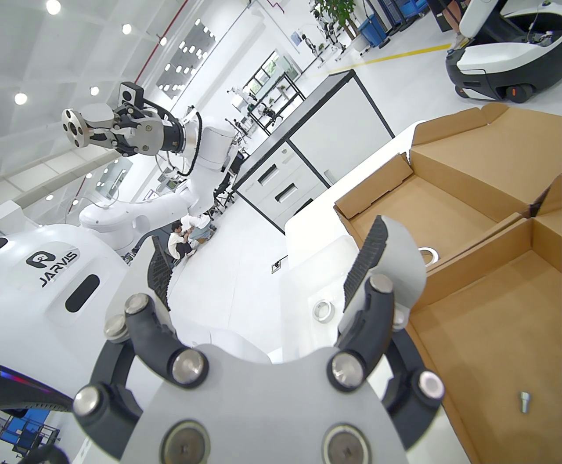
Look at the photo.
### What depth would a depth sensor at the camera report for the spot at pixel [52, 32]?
~2.92 metres

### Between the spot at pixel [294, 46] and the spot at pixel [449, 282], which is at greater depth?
The spot at pixel [294, 46]

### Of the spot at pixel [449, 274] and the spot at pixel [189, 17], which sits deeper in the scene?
The spot at pixel [189, 17]

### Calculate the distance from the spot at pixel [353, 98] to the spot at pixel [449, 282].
~0.82 metres

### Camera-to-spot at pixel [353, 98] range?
~0.84 metres

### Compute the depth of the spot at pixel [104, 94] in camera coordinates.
~4.75 metres

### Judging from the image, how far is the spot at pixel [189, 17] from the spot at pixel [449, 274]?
~6.91 metres

